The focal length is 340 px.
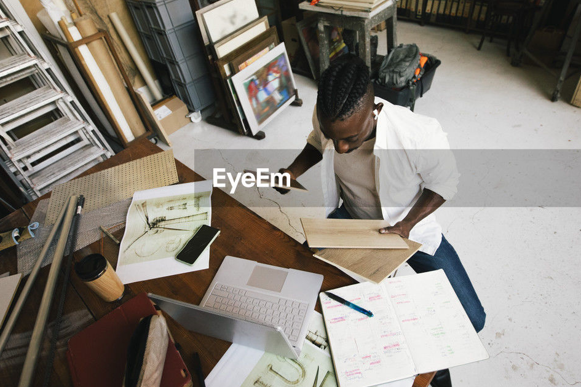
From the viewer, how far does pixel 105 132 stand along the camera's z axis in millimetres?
3234

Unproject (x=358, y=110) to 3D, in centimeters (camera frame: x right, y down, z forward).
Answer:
(21, -25, 101)

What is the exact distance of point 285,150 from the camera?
2871mm

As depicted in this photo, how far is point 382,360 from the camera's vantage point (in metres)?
0.88

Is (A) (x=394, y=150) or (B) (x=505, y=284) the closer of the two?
(A) (x=394, y=150)

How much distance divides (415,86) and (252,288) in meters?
2.39

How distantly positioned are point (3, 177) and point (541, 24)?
4.98m

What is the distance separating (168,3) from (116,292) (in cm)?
256

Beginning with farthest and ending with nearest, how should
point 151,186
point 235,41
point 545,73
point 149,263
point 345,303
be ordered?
1. point 545,73
2. point 235,41
3. point 151,186
4. point 149,263
5. point 345,303

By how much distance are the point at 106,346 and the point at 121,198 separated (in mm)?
637

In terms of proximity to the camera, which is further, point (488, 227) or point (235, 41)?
point (235, 41)

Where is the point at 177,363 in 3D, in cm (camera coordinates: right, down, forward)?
(-27, 41, 87)

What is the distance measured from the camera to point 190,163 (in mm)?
2892

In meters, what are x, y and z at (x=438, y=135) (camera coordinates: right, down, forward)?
(0.52, -0.20, 1.16)

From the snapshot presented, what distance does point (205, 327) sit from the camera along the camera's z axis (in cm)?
92

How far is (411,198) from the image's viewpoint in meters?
1.35

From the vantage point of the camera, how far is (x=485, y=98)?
3069 millimetres

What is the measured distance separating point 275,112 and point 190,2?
1.06 metres

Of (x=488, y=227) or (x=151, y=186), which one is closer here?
(x=151, y=186)

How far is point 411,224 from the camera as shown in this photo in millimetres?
1201

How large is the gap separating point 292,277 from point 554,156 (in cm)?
245

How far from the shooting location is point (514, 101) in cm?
298

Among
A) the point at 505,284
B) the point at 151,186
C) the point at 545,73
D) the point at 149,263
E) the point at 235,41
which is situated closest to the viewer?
the point at 149,263
